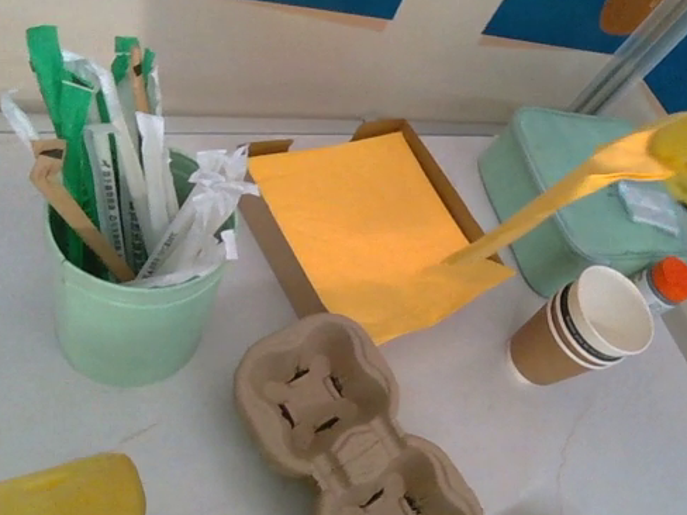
Find: distance between gripper tips and the mint-green cup at (127, 337). Use metres. Number only.
Answer:
0.303
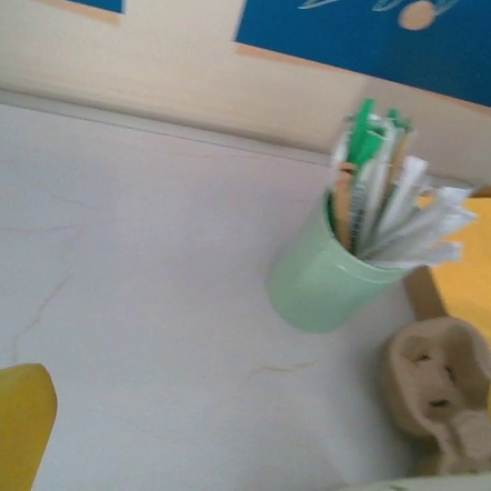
Find: distance between gripper tips and the mint-green cup at (319, 284). Use metres. Number only.
Answer:
0.310
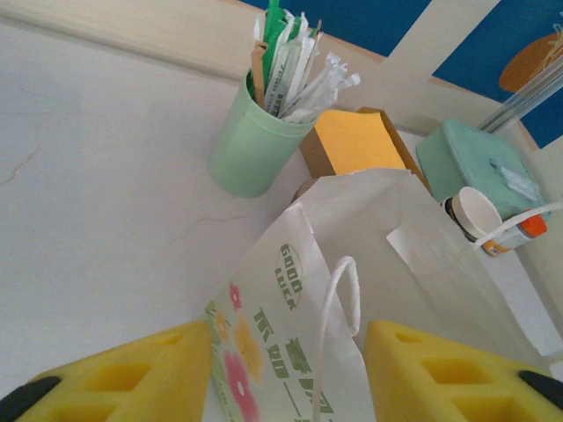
Find: distance between gripper tips and the mint green cup at (257, 144). Use metres. Number only.
Answer:
0.350
